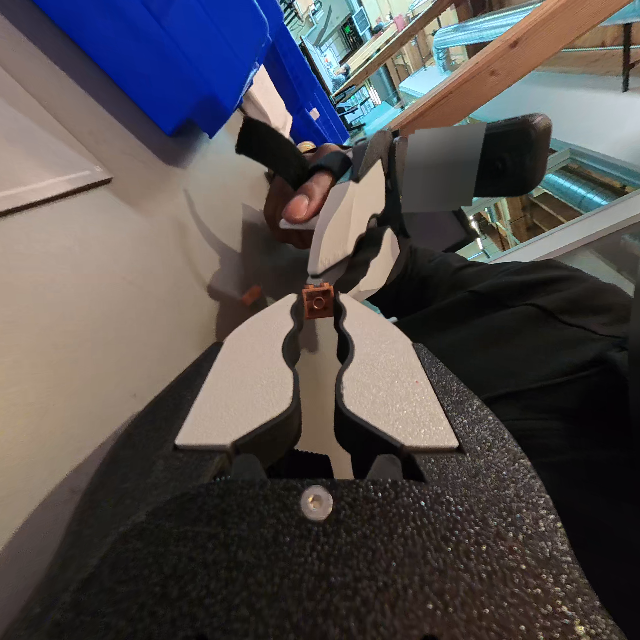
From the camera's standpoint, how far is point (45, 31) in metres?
0.150

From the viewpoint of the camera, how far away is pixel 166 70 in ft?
0.556

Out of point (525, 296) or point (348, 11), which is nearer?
point (525, 296)

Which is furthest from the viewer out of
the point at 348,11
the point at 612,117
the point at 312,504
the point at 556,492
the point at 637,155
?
the point at 348,11

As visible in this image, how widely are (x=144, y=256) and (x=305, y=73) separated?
73.6cm

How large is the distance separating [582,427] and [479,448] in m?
0.273

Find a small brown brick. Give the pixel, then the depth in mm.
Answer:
[317,308], 142 mm

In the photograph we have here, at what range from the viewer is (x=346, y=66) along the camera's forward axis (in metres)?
4.662

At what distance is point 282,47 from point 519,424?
34.18 inches

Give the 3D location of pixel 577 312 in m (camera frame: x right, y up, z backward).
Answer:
(0.297, 0.009, -0.309)

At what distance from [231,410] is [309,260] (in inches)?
3.43

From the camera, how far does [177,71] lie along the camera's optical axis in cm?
16.9

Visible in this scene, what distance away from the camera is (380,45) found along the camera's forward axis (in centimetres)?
462.1

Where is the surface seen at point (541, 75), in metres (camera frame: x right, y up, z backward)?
(2.711, 2.996, -3.286)

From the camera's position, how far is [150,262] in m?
0.144

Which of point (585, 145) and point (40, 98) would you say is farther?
point (585, 145)

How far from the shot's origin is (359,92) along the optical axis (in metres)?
4.923

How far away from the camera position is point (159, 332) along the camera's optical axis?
13.2 cm
